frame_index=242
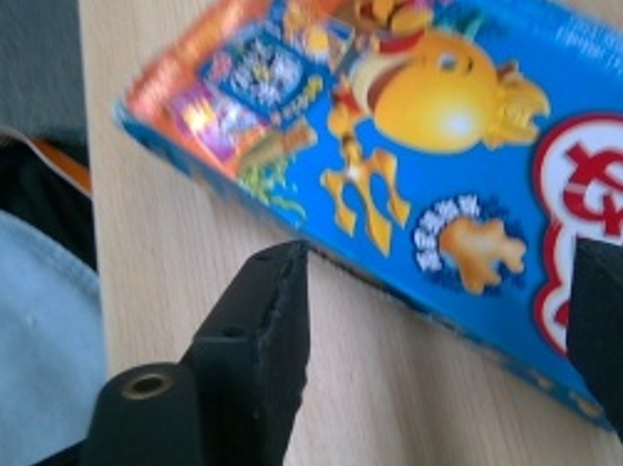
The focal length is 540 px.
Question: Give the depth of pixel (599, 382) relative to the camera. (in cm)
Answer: 8.2 centimeters.

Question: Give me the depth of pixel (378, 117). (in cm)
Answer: It's roughly 14.5 centimeters from the lens.

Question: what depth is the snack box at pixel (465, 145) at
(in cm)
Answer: Depth: 14.0 centimeters.

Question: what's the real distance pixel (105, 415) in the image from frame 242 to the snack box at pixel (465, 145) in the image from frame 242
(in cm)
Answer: About 10.9 centimeters, straight-line.

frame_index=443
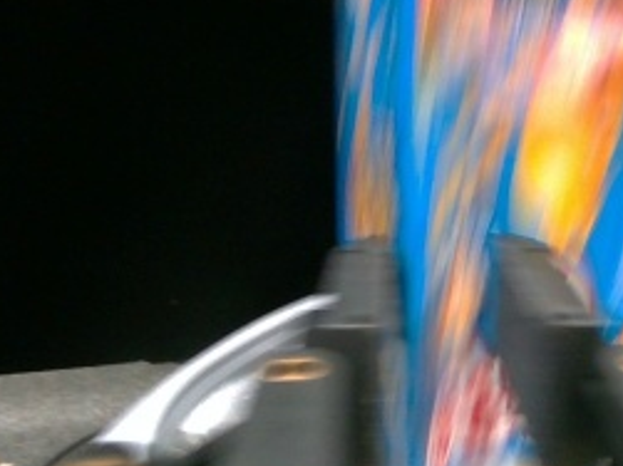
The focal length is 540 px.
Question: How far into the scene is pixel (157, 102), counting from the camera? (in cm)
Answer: Roughly 102.9 centimeters.

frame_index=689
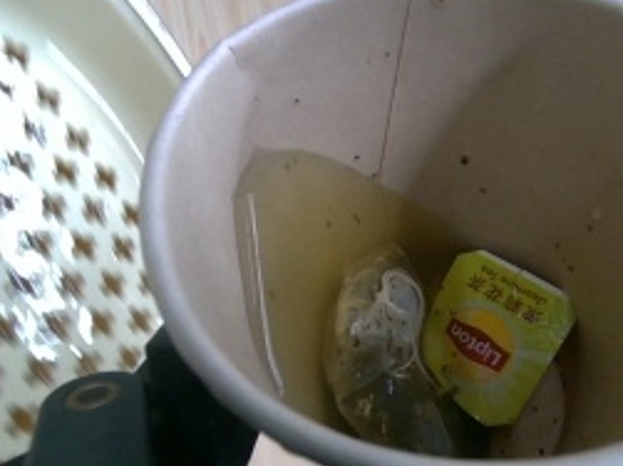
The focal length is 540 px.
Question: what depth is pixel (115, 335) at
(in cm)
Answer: 15.2 centimeters.

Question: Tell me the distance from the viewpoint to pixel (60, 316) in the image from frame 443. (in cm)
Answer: Estimated at 125.2 centimeters.

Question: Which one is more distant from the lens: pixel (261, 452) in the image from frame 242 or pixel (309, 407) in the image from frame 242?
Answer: Pixel (309, 407) in the image from frame 242 lies farther out.

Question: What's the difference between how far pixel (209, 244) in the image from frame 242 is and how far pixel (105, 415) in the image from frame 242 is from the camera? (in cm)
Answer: That's about 11.5 centimeters.

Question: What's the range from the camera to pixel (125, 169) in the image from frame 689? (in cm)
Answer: Estimated at 16.9 centimeters.

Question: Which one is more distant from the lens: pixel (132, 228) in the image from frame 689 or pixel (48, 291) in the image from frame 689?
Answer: My answer is pixel (132, 228) in the image from frame 689.

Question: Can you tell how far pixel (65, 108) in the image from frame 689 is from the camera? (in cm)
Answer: It's 16.1 centimeters away.

